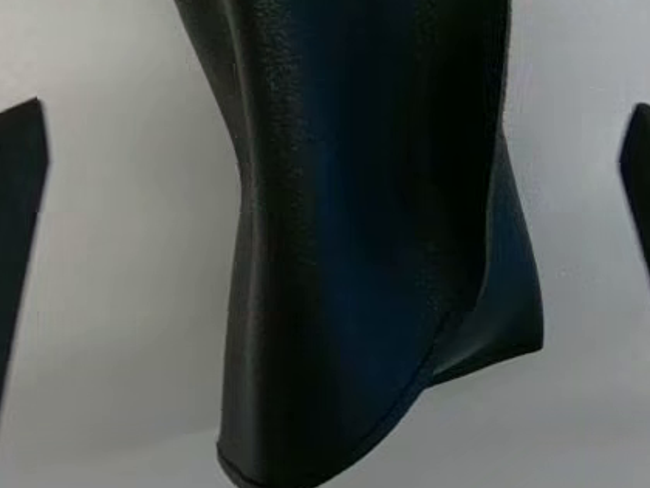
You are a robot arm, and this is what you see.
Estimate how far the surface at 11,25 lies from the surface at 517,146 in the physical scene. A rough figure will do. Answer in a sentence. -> A string stretched from the surface at 517,146 to the surface at 11,25 would measure 11 cm.
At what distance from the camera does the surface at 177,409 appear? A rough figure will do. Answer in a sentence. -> The range from the camera to the surface at 177,409 is 23 cm.
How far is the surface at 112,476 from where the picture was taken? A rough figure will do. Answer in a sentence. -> From where the picture was taken, the surface at 112,476 is about 23 cm away.
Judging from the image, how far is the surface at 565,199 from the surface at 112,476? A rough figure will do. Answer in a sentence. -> The Euclidean distance from the surface at 565,199 to the surface at 112,476 measures 12 cm.
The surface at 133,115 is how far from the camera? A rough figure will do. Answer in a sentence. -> Along the camera's viewing axis, the surface at 133,115 is 22 cm out.
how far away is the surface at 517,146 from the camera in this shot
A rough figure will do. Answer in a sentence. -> The depth of the surface at 517,146 is 22 cm.
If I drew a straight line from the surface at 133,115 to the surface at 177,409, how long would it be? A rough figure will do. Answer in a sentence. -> In the real scene, the surface at 133,115 and the surface at 177,409 are separated by 7 cm, point to point.
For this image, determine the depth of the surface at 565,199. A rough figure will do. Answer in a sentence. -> The surface at 565,199 sits 22 cm from the camera.
